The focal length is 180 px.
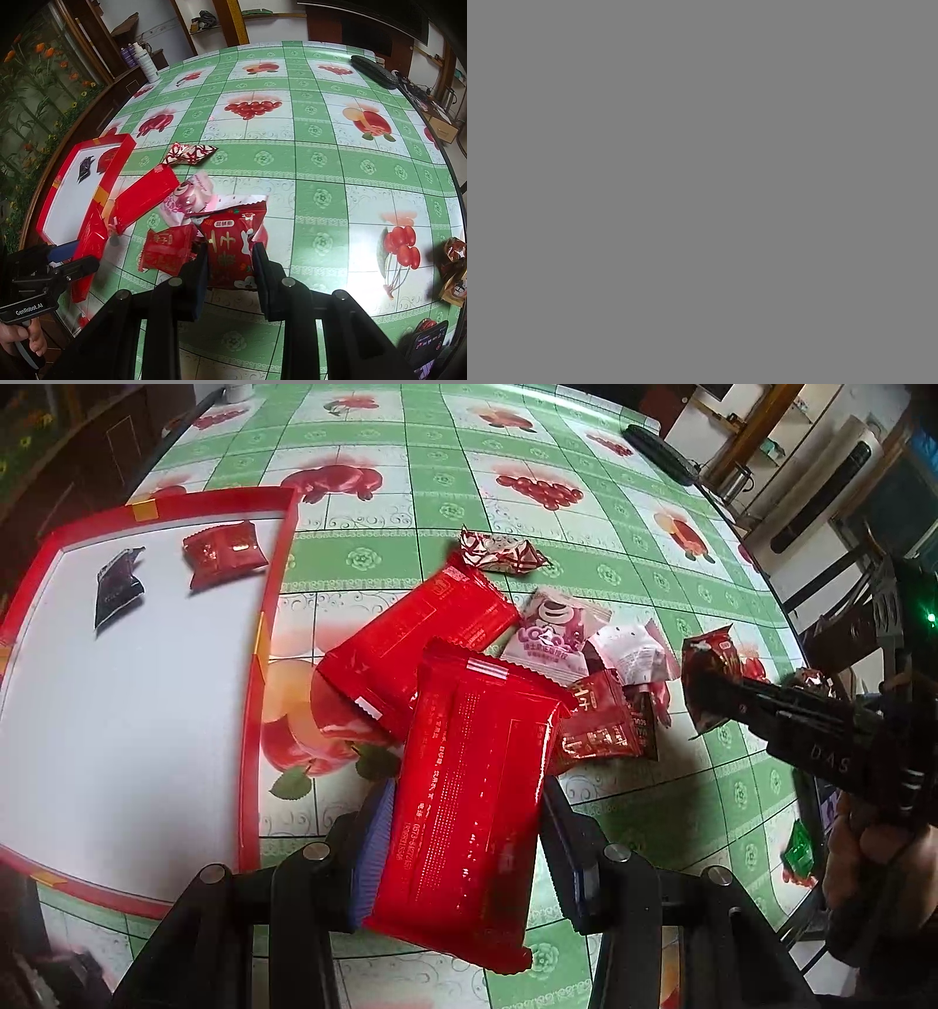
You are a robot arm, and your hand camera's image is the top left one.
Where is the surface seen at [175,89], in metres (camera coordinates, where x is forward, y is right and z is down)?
(0.376, -0.139, -0.284)

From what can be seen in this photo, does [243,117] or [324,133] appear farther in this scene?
[243,117]

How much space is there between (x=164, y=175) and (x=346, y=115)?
0.283 meters

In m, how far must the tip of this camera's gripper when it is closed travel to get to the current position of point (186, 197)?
0.081

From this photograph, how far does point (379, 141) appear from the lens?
18.0cm

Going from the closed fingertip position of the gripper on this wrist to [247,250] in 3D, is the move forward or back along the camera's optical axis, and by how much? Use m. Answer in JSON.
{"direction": "back", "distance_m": 0.030}

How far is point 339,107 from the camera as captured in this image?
0.224m

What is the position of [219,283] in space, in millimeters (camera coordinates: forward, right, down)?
(100, -7, 48)

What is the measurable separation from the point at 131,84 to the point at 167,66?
0.486 m

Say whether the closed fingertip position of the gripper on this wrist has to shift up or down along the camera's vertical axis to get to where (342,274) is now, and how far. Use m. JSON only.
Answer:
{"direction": "down", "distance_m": 0.031}

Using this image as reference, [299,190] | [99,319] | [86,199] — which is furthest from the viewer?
[86,199]

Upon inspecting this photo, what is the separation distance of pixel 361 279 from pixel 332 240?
0.051m

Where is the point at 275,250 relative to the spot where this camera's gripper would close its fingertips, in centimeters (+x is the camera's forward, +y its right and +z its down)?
(3.1, 4.0, 0.9)

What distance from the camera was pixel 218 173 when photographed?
0.707 feet

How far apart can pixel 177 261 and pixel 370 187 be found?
0.220 m

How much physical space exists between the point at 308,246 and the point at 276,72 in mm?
361

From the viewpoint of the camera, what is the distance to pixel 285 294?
0.230 ft

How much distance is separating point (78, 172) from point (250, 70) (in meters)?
0.482

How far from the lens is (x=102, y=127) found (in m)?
0.930

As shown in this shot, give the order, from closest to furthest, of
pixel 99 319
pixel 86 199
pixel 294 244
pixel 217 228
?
1. pixel 99 319
2. pixel 217 228
3. pixel 294 244
4. pixel 86 199

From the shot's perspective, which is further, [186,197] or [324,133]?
[324,133]

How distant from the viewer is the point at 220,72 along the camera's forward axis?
0.367 m

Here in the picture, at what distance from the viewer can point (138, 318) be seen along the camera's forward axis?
0.207 ft

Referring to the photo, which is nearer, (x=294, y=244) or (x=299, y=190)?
(x=294, y=244)

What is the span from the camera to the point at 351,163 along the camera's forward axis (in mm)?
178

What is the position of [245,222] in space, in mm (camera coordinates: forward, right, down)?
(103, 8, 12)

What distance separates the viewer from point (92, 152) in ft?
1.104
